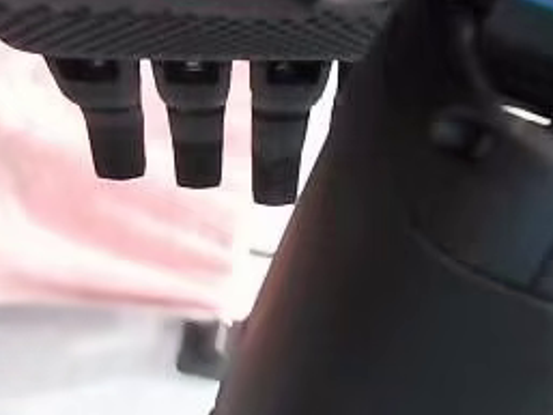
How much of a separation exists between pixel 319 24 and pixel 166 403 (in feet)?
1.663

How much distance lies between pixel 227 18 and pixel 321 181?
21 millimetres

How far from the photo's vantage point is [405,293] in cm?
5.3

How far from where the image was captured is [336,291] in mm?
58

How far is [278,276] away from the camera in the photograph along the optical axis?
6.9 cm

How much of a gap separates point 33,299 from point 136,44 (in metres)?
0.459

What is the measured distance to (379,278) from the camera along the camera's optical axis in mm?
54

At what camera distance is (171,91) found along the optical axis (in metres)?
0.146

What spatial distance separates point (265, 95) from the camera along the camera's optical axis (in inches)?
5.43

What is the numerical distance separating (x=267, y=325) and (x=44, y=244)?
0.489 m

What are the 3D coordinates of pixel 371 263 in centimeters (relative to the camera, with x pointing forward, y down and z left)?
(5.5, 0.5, -0.8)

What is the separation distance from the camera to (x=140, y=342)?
560 millimetres

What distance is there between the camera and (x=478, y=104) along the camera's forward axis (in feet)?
0.160

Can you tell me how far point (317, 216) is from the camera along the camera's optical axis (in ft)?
0.202

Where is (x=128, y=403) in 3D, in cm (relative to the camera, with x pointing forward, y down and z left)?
(53.7, 16.8, 12.8)

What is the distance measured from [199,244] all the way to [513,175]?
1.642ft

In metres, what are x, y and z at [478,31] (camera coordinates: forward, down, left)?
(0.050, -0.013, -0.015)
